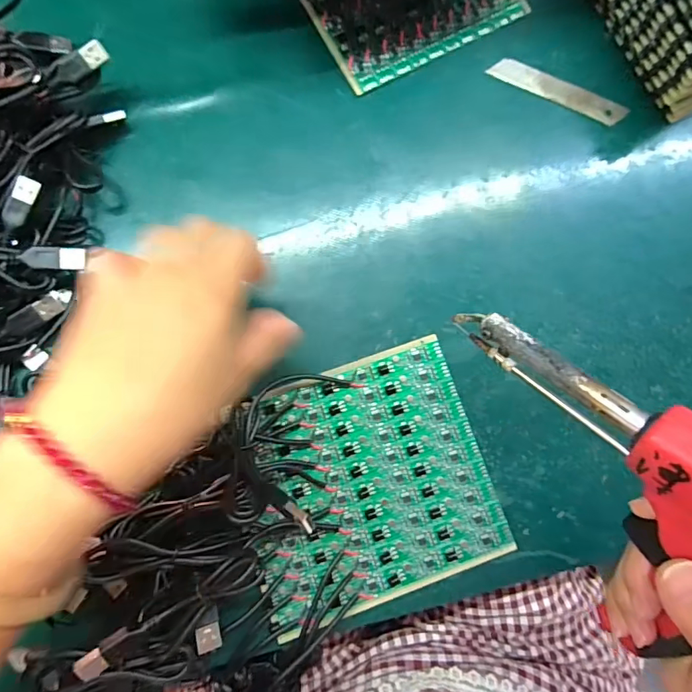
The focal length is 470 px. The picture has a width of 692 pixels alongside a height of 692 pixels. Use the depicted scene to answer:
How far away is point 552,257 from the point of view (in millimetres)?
313

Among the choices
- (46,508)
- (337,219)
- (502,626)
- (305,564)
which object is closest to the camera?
(46,508)

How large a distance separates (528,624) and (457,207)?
1.046ft

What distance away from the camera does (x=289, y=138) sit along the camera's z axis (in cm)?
32.2

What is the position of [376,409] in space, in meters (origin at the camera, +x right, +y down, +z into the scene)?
(0.019, 0.040, 0.300)

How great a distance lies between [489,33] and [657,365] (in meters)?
0.259

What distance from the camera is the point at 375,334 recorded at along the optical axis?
30.8 centimetres

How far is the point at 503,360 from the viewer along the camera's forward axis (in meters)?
0.251

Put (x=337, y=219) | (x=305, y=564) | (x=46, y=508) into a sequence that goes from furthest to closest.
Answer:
1. (x=337, y=219)
2. (x=305, y=564)
3. (x=46, y=508)

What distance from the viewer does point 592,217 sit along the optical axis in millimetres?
319

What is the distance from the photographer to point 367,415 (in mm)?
299

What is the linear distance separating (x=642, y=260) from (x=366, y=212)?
0.191 metres

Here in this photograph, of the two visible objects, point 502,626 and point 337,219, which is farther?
point 502,626

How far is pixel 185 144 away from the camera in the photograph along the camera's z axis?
320 millimetres

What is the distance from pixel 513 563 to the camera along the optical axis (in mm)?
295

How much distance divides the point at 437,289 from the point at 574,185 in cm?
11.9

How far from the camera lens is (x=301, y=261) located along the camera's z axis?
30.6 centimetres

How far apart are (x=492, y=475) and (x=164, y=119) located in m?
0.321

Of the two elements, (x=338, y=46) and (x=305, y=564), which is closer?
(x=305, y=564)

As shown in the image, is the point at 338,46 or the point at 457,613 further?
the point at 457,613

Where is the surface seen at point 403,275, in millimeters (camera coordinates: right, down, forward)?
(39, -47, 315)

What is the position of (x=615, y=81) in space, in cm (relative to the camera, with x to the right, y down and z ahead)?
(19.5, -19.1, 34.0)

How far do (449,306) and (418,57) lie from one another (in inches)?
6.95
